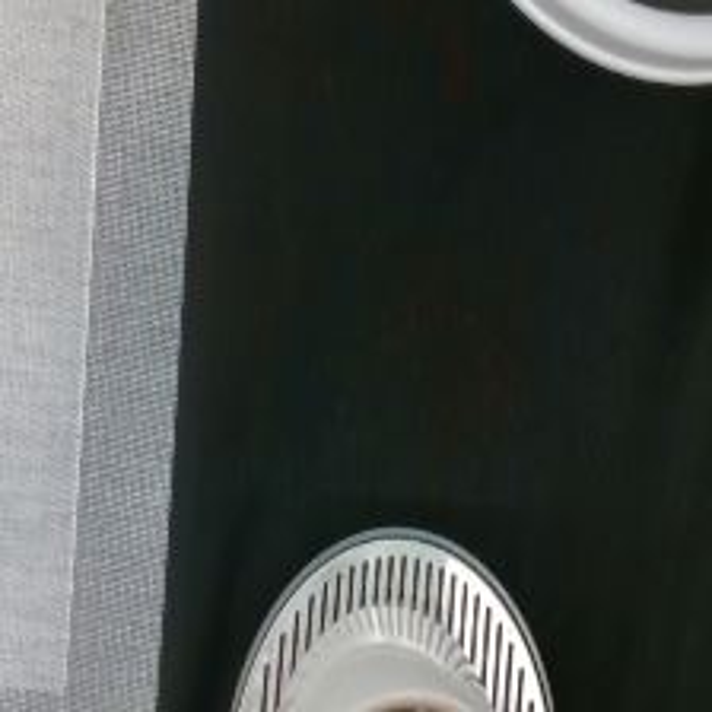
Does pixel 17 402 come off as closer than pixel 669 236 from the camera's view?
Yes

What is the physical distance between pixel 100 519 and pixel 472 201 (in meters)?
0.203

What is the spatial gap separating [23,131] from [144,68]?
5.8cm

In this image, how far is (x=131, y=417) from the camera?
0.366 m

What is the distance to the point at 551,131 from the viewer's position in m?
0.384

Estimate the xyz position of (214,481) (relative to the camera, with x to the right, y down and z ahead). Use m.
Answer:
(-0.072, 0.039, 0.368)

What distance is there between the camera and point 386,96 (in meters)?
0.378

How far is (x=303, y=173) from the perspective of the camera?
0.374 metres

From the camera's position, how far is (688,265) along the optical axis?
38.9cm

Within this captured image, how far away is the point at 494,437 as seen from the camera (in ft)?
1.247

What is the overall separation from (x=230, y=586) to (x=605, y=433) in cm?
18.8

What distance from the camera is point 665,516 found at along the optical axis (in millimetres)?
386

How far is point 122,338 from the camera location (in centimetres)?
36.6

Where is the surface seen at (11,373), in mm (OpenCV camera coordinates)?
(-164, 5, 362)

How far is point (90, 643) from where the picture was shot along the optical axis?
1.193ft

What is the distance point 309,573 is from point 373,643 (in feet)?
0.120

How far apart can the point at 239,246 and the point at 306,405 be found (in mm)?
60

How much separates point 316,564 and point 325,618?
16 mm

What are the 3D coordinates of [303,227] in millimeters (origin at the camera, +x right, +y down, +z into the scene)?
(-31, -42, 373)
